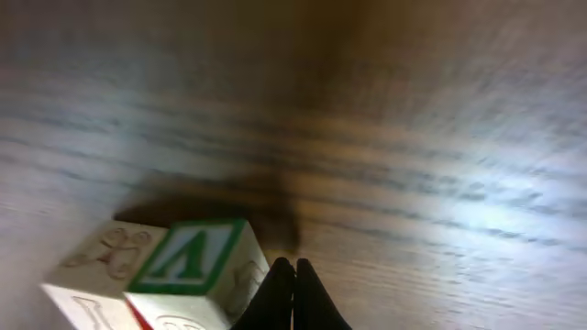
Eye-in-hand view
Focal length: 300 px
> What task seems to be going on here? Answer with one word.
Grasping
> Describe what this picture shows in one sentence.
Two pale toy blocks, one with a green-framed letter on its face, sit beside the dark tip of a gripper on a shiny wood-grained surface.
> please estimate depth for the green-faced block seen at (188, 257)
Approximately 87 millimetres.
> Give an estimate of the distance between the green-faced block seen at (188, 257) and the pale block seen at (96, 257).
Approximately 35 millimetres.
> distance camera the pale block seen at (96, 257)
Approximately 96 millimetres.
